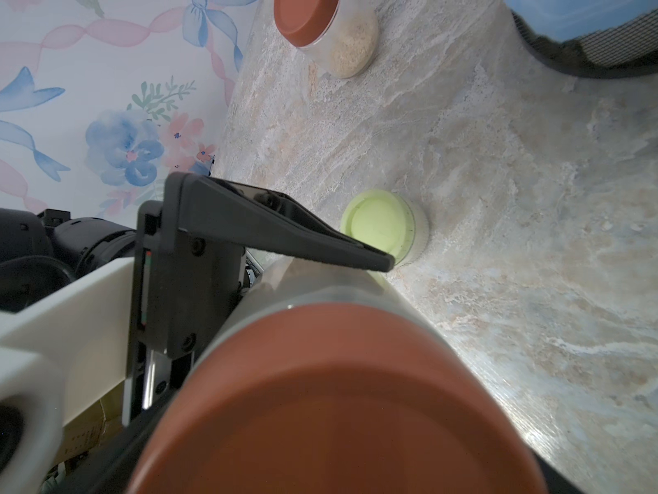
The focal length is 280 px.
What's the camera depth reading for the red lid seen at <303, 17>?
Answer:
297 millimetres
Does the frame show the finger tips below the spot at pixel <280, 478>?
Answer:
no
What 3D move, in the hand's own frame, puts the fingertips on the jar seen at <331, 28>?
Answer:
9 millimetres to the right / 155 millimetres up / 319 millimetres forward
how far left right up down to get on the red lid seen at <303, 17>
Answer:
21 millimetres to the left / 161 millimetres up
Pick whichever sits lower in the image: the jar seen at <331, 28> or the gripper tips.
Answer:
the gripper tips
